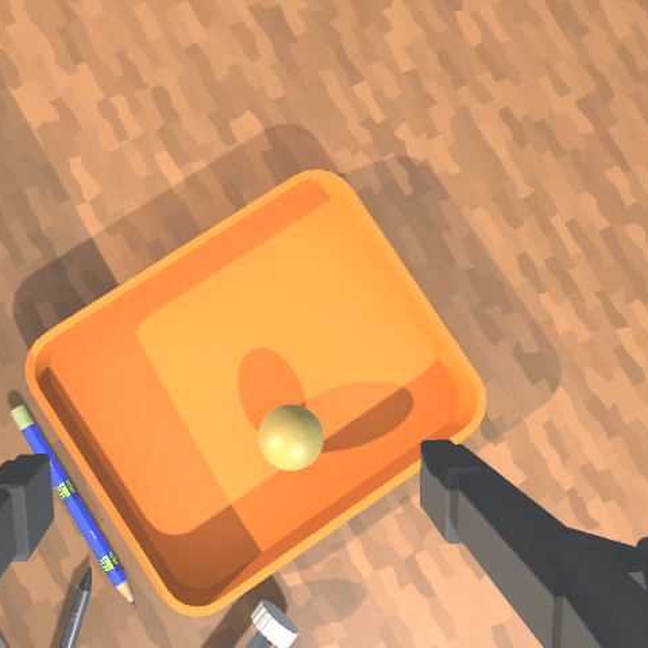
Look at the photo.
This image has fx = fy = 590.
Query: Would the tool's pointing direction hit within 4 centimeters of the ball @ <290, 438>?
Result: no
Query: how much do we translate the arm in the plane perpendicular to the gripper's axis to target the pencil @ <73, 504>
Use centimetres.
Result: 9.9 centimeters to the left, then 10.7 centimeters down
Query: Would you say point <305, 510> is left or right of the gripper?
Result: right
Query: On which side, left or right, of the fingers is point <143, 610>?
Result: left
Query: By how much should the gripper move forward to bring its tips level with the tray @ <239, 354> (centimetres)?
Result: 24.8 centimeters
